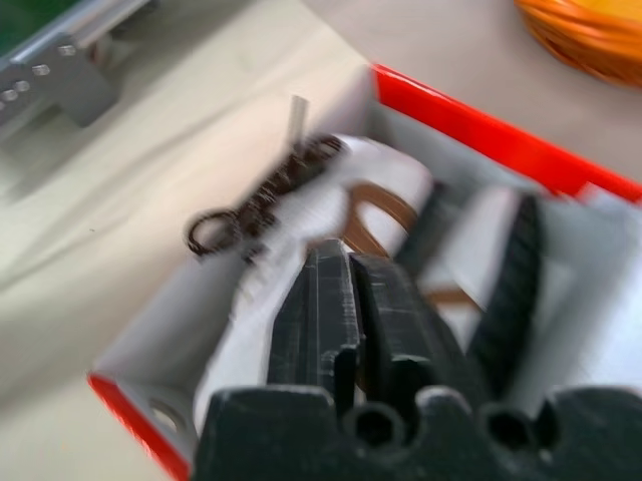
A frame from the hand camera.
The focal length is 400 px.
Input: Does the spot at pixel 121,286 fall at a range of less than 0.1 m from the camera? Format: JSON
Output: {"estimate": false}
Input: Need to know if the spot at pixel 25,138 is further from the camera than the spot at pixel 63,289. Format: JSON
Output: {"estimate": true}
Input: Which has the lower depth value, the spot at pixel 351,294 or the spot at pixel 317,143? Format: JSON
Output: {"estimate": "spot at pixel 351,294"}
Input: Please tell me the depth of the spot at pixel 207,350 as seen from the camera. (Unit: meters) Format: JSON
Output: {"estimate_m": 0.189}
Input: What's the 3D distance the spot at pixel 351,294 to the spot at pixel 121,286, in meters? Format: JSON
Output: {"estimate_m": 0.224}
